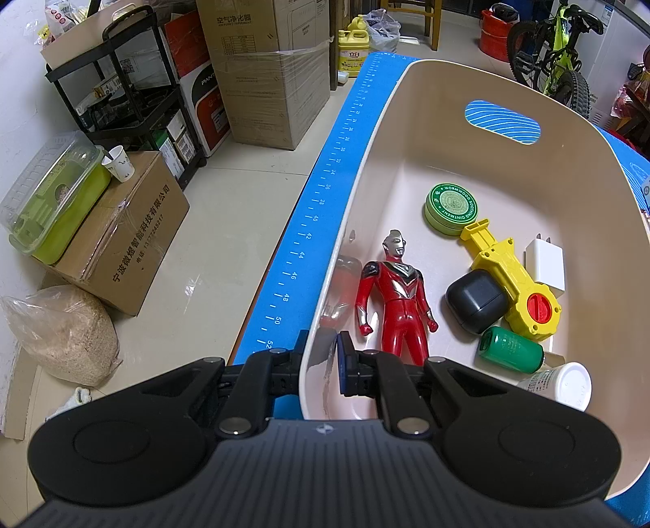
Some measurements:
farther one between point (246, 247) and point (478, 77): point (246, 247)
lens-to-point (130, 43) distance: 21.7 in
point (192, 251) depth estimate: 31.1 in
d(point (579, 213), point (372, 377)): 10.4 in
